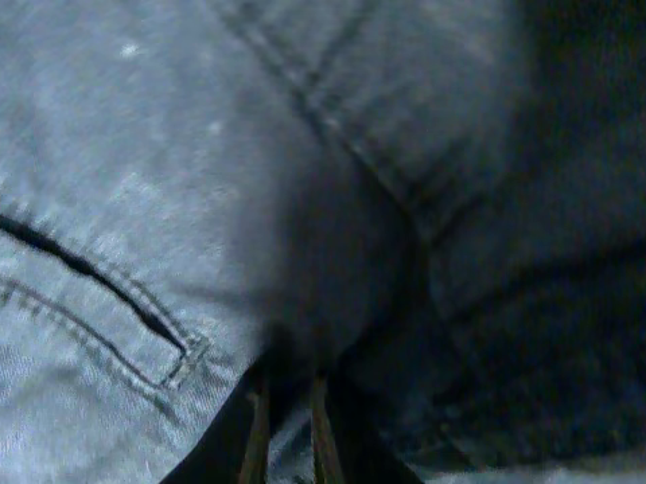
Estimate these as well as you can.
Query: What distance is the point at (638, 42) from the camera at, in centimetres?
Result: Around 8.0 centimetres.
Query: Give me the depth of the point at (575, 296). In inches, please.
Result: Around 3.7 inches.
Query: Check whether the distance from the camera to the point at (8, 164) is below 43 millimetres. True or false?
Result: False.
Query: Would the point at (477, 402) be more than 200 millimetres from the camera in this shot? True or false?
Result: False.
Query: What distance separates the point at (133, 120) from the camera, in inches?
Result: Around 3.5 inches.
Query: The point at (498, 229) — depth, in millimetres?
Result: Around 92 millimetres.
